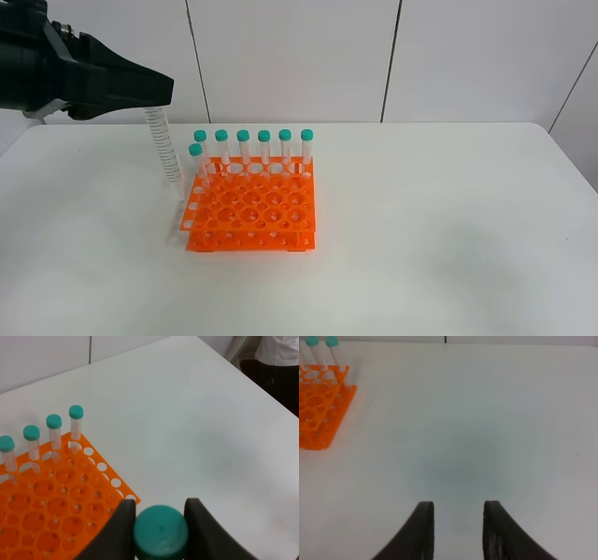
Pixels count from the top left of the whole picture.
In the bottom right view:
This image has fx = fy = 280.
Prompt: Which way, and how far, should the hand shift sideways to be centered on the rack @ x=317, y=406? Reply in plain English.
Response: Lining my fingers up with the rack @ x=317, y=406 takes a sideways move of 202 millimeters left.

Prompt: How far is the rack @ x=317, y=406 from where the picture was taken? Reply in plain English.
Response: The distance from the camera to the rack @ x=317, y=406 is 434 millimeters.

